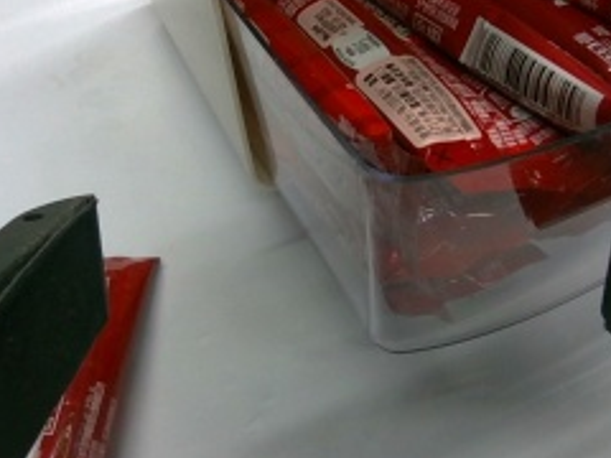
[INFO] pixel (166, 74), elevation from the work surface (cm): 0
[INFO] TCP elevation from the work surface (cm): 5
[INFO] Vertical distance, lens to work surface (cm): 14
